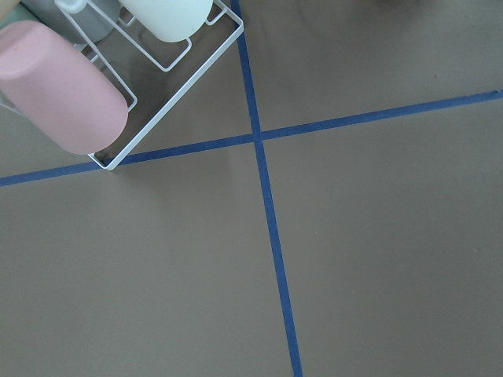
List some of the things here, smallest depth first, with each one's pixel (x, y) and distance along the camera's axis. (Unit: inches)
- pink cup: [52, 83], 11.0 in
- white cup: [169, 20], 12.5 in

